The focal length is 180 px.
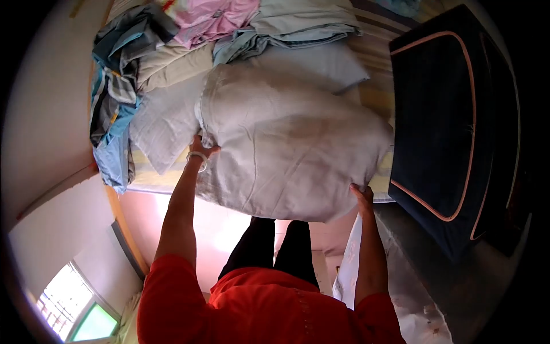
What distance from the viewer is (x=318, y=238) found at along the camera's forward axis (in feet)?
3.930

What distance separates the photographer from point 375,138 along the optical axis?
1.508 ft

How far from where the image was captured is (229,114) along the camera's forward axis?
411 mm

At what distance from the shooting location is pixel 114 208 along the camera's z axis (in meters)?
1.321

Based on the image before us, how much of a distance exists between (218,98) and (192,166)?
18.4cm

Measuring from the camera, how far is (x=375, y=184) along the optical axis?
568 mm

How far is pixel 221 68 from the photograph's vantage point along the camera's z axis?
378 millimetres

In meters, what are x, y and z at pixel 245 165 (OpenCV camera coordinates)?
(-0.072, -0.009, 0.536)

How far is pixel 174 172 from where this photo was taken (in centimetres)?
62.3

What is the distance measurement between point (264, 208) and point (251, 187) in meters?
0.088

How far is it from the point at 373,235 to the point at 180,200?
1.581 feet

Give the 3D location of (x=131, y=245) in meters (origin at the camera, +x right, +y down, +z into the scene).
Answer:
(-1.504, 0.846, 1.352)

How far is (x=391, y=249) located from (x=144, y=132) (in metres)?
1.100

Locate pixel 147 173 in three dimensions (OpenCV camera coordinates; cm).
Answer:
(-53.3, 2.3, 63.7)

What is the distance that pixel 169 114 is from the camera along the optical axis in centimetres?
49.7

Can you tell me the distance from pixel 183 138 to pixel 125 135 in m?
0.273

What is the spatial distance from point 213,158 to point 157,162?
0.738ft

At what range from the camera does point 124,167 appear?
1.801 feet
